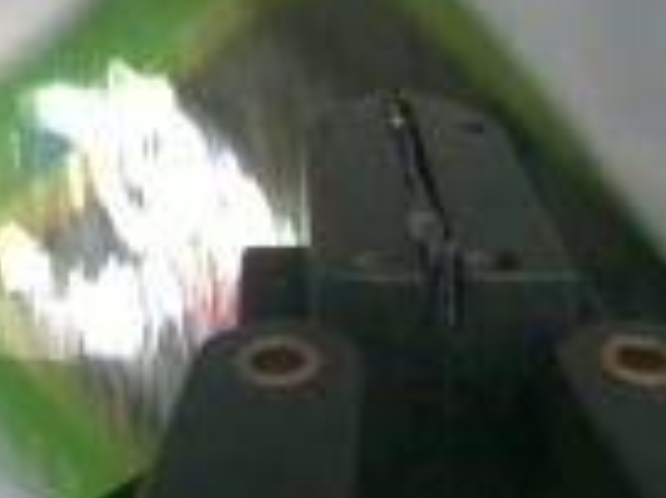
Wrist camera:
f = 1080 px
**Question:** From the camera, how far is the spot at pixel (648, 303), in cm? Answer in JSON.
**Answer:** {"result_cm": 16.6}

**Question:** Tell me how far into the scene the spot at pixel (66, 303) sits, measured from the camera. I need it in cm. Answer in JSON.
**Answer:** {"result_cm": 15.5}

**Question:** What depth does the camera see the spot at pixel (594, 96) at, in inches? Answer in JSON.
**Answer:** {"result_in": 5.7}

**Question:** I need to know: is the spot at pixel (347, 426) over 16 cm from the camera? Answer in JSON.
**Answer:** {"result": false}

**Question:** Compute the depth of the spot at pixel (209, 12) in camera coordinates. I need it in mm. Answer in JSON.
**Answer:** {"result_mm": 170}

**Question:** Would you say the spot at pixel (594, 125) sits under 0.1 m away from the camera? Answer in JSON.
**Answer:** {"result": false}

